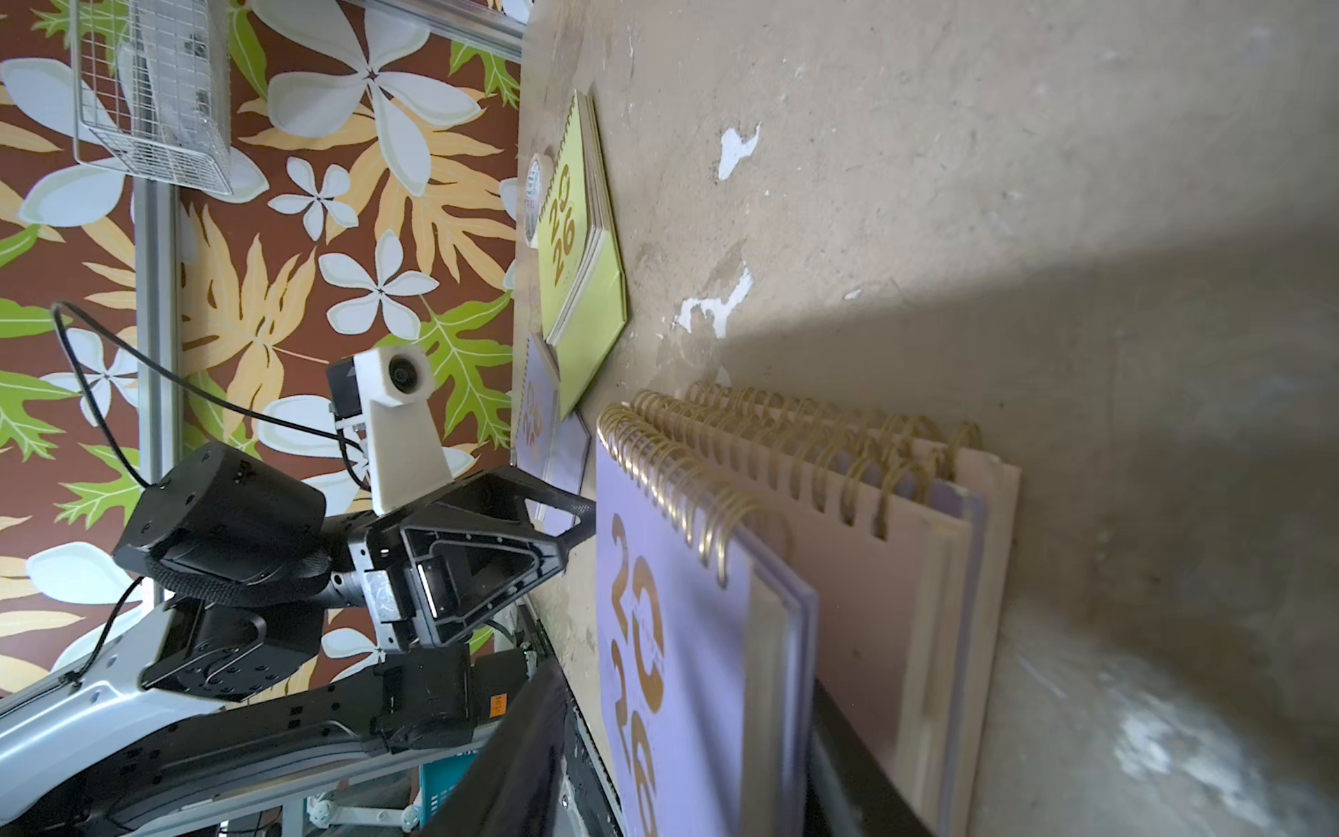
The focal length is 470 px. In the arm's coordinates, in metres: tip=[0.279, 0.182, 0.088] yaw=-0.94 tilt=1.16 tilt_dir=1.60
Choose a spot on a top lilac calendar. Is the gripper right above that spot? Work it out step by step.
Top lilac calendar: at (665, 629)
Where the gripper would land: (693, 679)
Offset right in the picture ~ -0.019 m
Offset up in the picture ~ 0.004 m
Picture right, in the arm's axes = (cos(yaw), sin(yaw)) = (cos(-0.94), sin(-0.94)) = (0.590, -0.808)
Picture up, in the arm's axes = (-sin(yaw), cos(yaw)) = (0.808, 0.590)
Move = offset right * picture right + offset up * picture up = -0.019 * (0.590, -0.808) + 0.004 * (0.808, 0.590) = (-0.008, 0.018) m
Target = tip + move = (0.279, 0.182) + (-0.008, 0.018) = (0.271, 0.200) m
Length of the move = sqrt((-0.008)**2 + 0.018**2) = 0.01970 m
Lined up (within 0.02 m)? 0.01970 < 0.02, so yes
